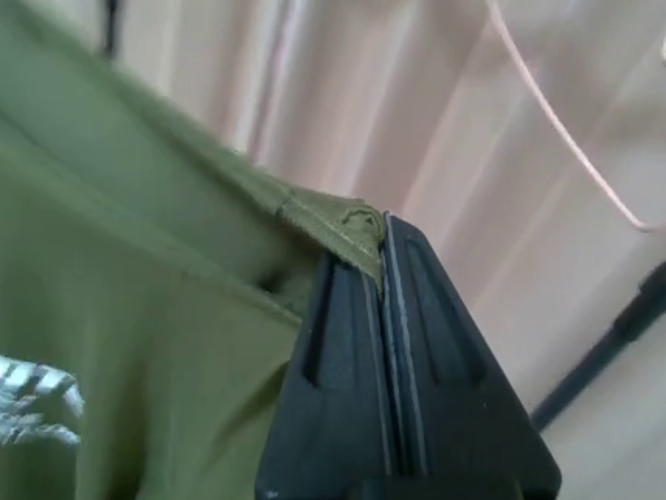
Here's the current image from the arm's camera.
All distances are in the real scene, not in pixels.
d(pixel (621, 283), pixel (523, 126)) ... 0.28 metres
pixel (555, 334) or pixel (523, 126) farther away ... pixel (555, 334)
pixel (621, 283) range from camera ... 0.73 metres
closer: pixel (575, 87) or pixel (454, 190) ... pixel (575, 87)
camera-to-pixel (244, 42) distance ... 0.81 metres
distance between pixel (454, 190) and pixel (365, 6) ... 0.29 metres
